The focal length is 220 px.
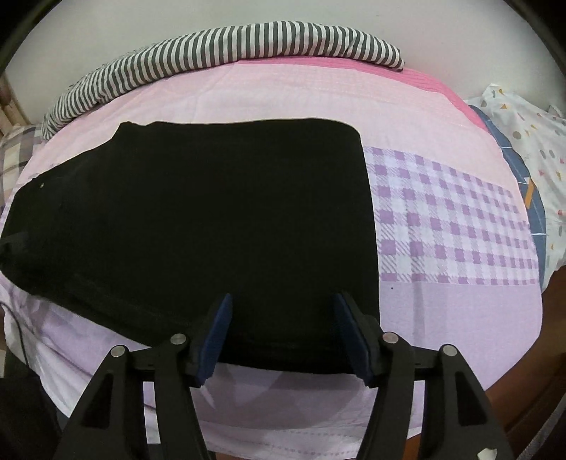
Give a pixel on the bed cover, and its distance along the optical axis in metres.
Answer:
[442,219], 0.152 metres

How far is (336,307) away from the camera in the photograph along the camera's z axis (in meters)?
0.103

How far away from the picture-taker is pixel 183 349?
6.8 centimetres

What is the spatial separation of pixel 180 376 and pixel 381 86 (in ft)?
1.315

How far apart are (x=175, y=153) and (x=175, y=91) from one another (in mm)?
219

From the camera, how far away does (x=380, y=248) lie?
5.64 inches

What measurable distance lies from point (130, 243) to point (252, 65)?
0.350 metres

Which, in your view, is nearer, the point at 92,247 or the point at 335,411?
the point at 335,411

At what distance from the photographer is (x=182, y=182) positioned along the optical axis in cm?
14.5

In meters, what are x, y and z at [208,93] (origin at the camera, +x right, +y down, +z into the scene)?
(-0.104, -0.209, 0.248)

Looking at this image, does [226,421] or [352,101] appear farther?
[352,101]

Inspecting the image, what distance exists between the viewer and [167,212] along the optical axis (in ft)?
0.444

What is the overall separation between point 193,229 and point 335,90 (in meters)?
0.260

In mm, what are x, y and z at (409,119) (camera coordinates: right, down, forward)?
(168, -158, 218)

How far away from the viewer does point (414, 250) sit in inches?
5.56

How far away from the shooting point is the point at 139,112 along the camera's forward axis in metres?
0.250

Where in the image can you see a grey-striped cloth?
(229, 46)

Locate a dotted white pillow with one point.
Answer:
[523,117]

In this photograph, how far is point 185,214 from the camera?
0.134m

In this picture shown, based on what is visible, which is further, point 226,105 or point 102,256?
point 226,105
